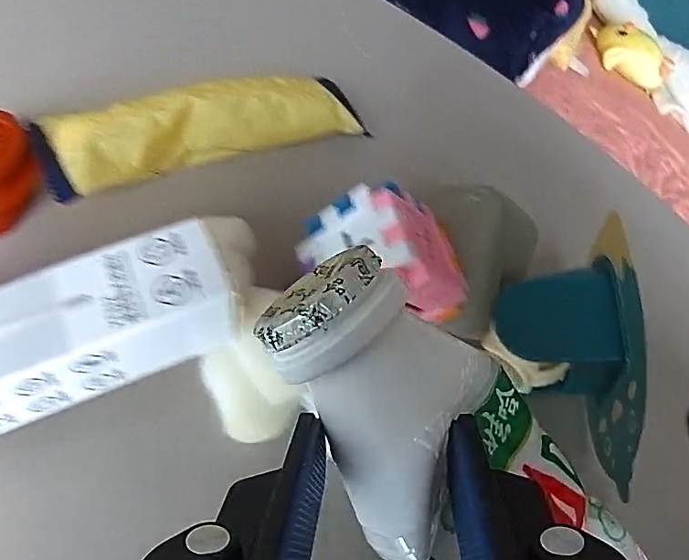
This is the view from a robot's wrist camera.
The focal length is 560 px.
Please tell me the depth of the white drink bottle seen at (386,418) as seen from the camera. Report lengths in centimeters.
Depth: 11.6 centimeters.
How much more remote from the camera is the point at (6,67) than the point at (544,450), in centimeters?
Depth difference is 8.1 centimeters.
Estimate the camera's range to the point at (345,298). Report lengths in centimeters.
About 11.9 centimeters.
